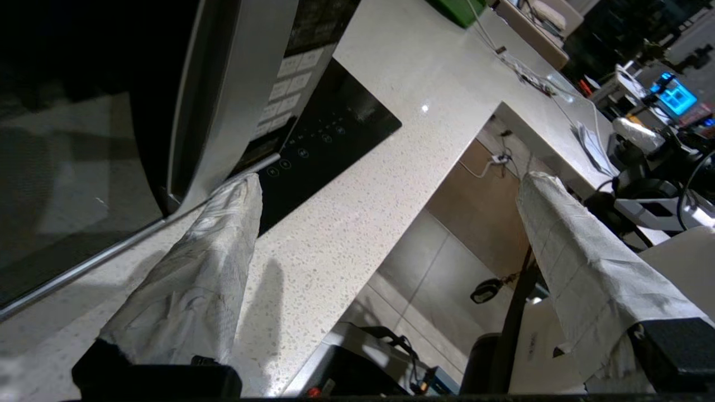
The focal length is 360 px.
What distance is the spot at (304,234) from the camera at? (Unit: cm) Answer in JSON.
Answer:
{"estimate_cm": 34.2}
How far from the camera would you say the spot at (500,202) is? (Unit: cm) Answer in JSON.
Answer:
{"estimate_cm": 227.9}
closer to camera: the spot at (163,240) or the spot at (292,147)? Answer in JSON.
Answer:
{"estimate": "spot at (163,240)"}
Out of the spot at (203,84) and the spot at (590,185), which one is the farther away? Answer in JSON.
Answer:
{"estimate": "spot at (590,185)"}
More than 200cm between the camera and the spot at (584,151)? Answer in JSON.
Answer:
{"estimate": false}
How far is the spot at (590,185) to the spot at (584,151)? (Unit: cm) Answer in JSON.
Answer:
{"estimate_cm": 13.8}
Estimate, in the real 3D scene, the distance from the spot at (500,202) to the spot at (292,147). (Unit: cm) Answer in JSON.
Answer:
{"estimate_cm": 212.6}
